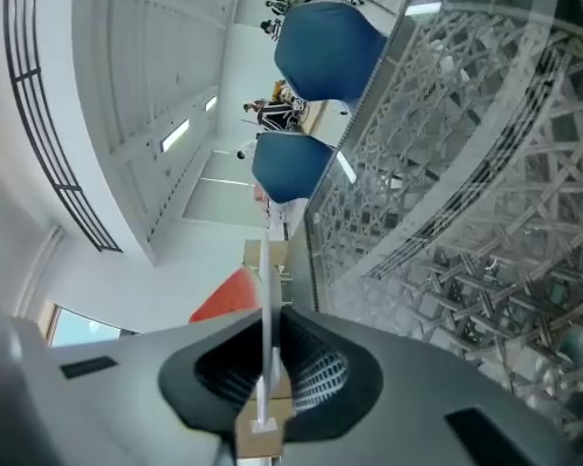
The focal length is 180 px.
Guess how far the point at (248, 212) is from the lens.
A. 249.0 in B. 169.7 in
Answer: B
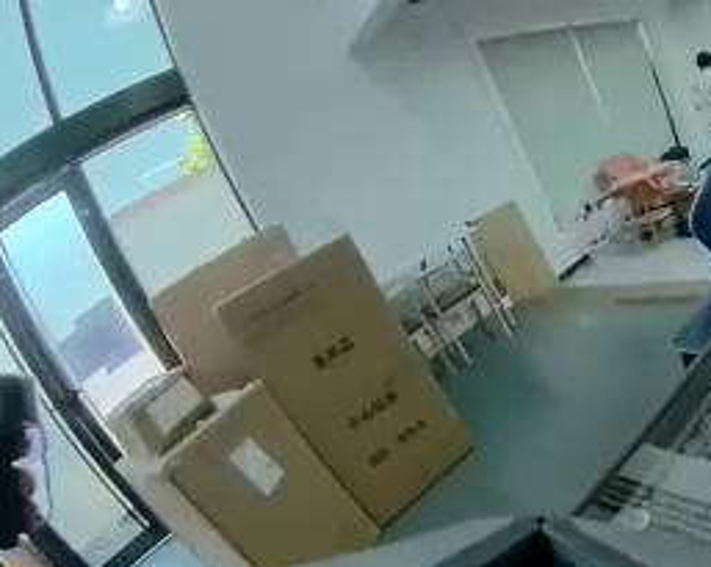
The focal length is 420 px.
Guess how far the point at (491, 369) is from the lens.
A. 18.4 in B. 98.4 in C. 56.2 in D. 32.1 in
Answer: B
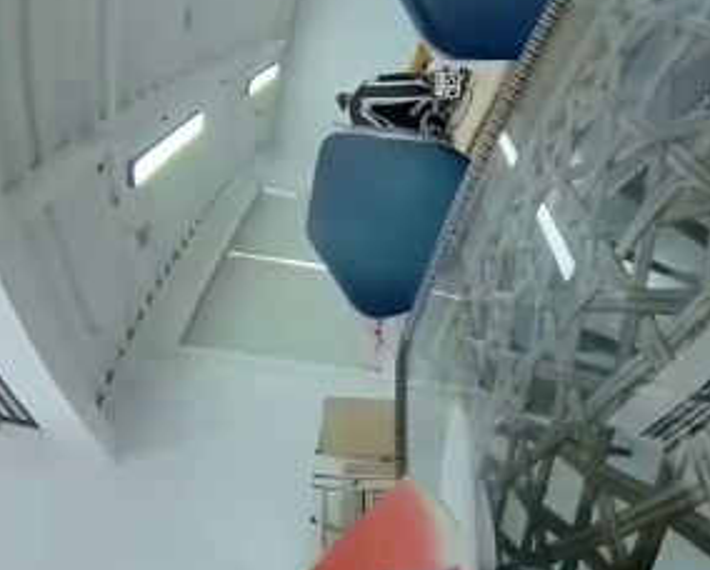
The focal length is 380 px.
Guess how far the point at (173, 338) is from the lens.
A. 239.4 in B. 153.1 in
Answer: B
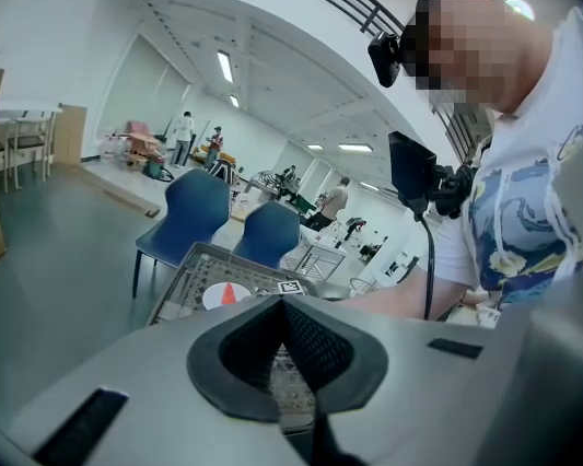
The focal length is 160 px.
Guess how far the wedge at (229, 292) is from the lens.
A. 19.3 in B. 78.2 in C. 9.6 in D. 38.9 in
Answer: A
